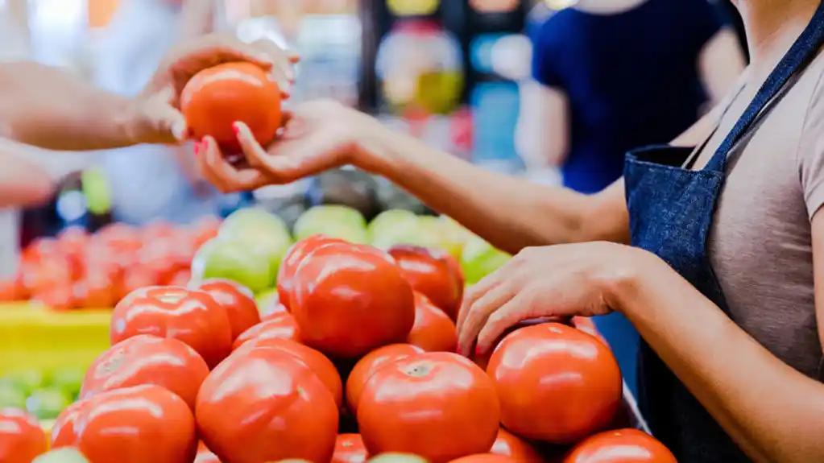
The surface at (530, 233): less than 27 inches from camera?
no
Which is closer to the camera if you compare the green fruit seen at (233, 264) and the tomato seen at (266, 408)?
the tomato
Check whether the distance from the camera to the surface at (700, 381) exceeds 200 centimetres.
no
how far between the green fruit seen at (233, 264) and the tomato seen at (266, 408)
50.7 centimetres
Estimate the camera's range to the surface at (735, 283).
76.4 centimetres
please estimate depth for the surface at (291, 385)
70.8 centimetres
